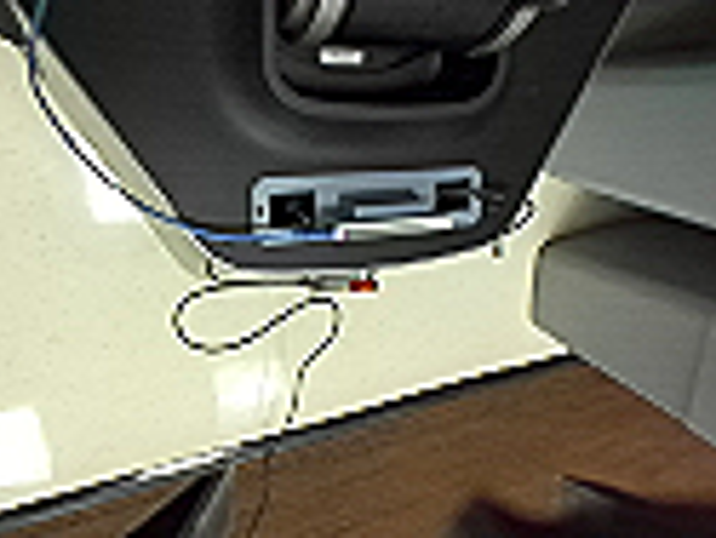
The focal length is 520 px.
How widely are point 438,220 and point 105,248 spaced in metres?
0.495

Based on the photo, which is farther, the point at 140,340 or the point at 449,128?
the point at 140,340

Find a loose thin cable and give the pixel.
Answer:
(266, 329)

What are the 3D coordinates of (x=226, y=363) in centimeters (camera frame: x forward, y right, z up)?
(84.9, -22.0, -15.8)

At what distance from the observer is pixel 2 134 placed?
23.83 inches

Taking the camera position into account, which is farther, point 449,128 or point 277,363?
point 277,363

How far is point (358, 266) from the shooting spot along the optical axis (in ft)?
1.487

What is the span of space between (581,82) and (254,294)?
53.7 cm

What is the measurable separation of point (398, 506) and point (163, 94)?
1015 millimetres

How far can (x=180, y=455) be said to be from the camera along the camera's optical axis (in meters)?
0.864

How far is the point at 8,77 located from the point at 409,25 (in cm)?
51.3

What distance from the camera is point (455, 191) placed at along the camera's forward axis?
1.599 feet

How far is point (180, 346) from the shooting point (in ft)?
2.675

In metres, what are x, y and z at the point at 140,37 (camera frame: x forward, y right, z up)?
(0.344, -0.149, 0.159)

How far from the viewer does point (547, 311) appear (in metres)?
1.081

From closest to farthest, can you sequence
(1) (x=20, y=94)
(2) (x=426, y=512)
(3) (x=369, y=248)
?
1. (3) (x=369, y=248)
2. (1) (x=20, y=94)
3. (2) (x=426, y=512)

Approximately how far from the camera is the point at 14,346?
0.692m

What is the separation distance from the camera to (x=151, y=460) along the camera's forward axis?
84.5cm
